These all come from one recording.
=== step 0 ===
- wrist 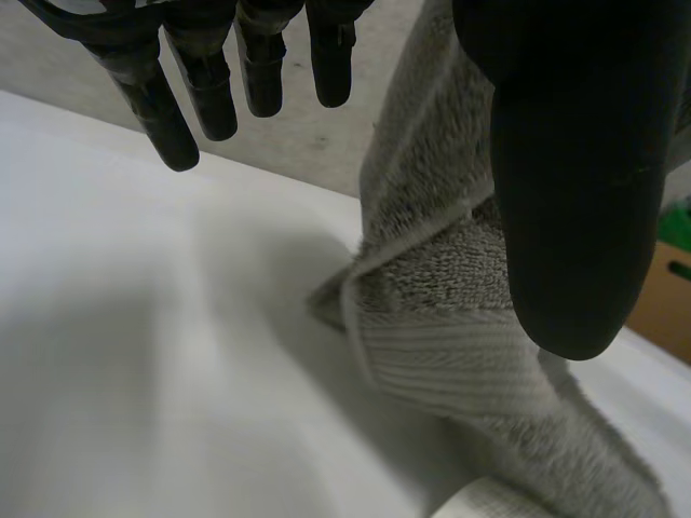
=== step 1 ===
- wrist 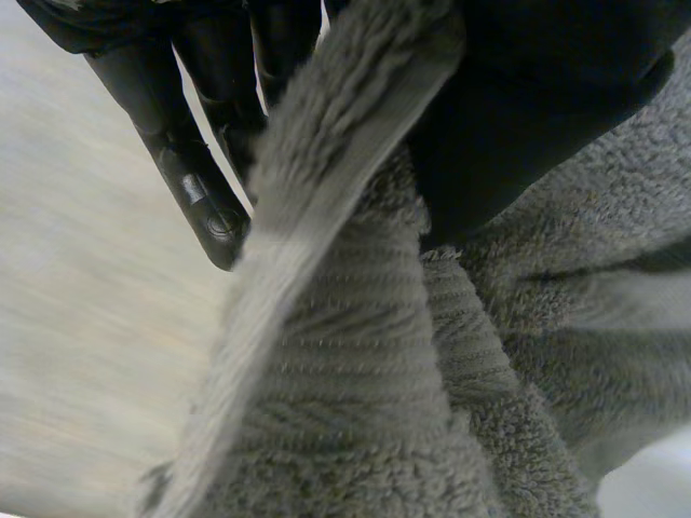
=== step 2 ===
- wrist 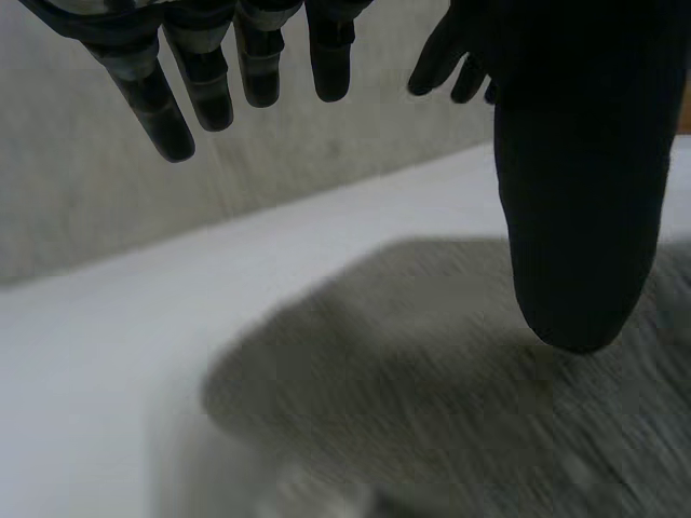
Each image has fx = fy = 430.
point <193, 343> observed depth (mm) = 334
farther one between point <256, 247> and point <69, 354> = point <256, 247>
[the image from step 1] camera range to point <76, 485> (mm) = 531
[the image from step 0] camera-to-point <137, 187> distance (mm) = 383
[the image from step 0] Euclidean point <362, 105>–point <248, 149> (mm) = 201
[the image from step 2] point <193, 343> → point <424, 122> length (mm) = 668
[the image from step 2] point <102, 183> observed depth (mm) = 606
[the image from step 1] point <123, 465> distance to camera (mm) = 553
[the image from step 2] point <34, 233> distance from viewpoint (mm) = 582
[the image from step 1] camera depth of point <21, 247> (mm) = 486
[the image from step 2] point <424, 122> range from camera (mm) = 837
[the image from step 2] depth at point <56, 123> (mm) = 564
